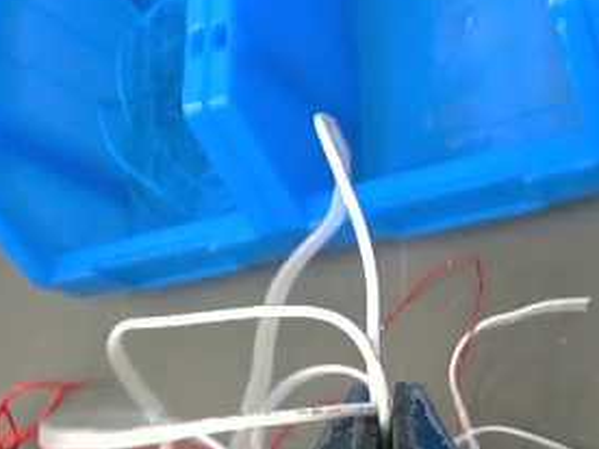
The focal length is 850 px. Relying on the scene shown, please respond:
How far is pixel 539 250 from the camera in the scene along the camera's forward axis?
0.373 m

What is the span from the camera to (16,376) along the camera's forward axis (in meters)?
0.523

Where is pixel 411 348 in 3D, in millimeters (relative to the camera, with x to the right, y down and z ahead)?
(52, 58, 392)

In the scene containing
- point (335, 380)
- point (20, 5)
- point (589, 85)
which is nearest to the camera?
point (589, 85)

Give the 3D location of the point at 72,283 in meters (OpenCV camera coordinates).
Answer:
(-0.115, 0.031, 0.454)

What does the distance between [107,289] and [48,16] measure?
15.5cm

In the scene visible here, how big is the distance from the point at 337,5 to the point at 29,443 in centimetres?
30.0

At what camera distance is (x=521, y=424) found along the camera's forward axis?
0.352 metres

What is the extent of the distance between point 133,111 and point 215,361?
0.169 metres

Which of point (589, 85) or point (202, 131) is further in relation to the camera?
point (202, 131)

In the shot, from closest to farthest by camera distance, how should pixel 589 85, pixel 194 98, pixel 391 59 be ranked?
pixel 589 85, pixel 194 98, pixel 391 59

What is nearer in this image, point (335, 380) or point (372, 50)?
point (335, 380)

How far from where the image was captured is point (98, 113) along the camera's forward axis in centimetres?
50.8

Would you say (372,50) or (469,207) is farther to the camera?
(372,50)

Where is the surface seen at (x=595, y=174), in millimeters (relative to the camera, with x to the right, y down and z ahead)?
(117, -20, 326)

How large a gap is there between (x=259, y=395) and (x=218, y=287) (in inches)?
2.66

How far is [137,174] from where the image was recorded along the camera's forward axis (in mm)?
510

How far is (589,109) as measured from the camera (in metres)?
0.301

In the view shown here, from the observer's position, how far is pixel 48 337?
1.702 ft

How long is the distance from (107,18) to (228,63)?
8.20 inches

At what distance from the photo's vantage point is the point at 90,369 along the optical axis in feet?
1.618

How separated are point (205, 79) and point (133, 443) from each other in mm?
211

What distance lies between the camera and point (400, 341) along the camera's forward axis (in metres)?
0.396
